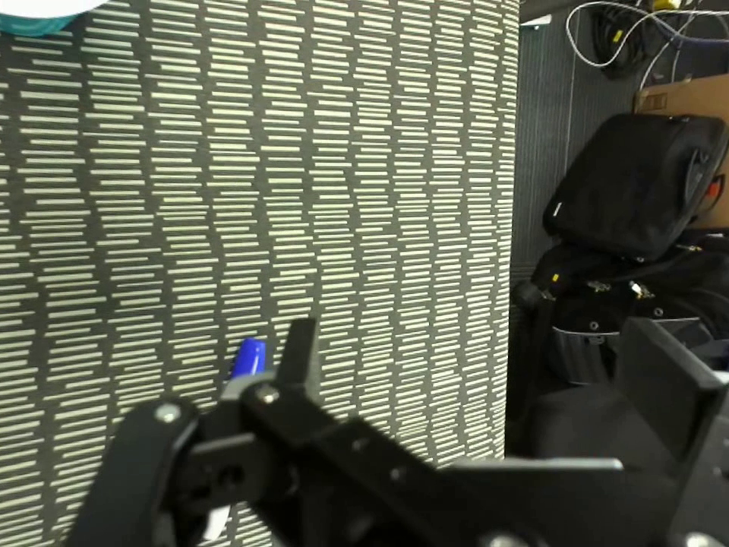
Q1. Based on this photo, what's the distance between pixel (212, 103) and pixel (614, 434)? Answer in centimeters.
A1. 71.3 centimeters

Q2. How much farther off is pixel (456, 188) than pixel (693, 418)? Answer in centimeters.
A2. 32.5 centimeters

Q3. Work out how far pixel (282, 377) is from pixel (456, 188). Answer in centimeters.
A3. 35.1 centimeters

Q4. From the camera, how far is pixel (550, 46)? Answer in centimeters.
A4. 135.6 centimeters

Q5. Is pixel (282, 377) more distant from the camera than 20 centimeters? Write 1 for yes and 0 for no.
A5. 0

